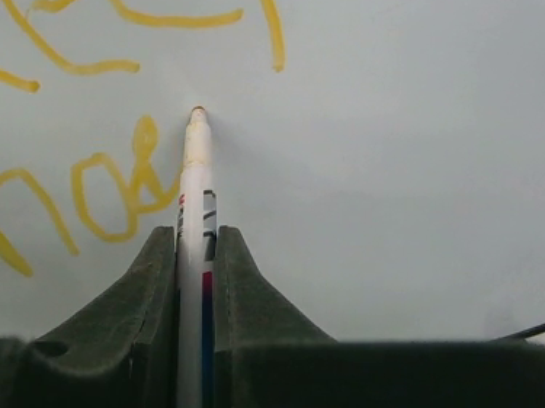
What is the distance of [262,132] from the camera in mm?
190

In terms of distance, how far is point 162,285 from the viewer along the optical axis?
0.352 feet

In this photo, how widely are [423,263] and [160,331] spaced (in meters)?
0.17

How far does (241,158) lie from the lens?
19.4 cm

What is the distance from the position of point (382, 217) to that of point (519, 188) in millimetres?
56

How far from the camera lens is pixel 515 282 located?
265mm

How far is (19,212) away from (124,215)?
0.115ft

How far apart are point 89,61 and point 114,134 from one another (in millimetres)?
25

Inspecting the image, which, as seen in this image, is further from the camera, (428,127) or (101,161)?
(428,127)

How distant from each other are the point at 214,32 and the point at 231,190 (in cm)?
5.8

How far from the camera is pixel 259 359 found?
3.8cm

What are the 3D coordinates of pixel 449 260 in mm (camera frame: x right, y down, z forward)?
(74, 23, 247)

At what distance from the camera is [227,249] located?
132 mm

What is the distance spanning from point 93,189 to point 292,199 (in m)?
0.07

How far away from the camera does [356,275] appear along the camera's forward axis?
240mm

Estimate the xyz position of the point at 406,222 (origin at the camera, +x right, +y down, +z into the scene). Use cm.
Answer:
(5.2, 0.7, 22.8)

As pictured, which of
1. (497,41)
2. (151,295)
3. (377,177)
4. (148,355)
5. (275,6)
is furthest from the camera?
(377,177)

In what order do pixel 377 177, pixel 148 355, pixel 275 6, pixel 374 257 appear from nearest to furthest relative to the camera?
pixel 148 355, pixel 275 6, pixel 377 177, pixel 374 257

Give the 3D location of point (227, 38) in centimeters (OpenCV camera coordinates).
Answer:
(-1.4, -5.0, 16.8)

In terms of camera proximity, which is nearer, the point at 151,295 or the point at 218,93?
the point at 151,295

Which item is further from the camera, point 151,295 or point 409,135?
point 409,135

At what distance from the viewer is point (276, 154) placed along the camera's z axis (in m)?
0.20

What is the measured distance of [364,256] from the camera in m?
0.23
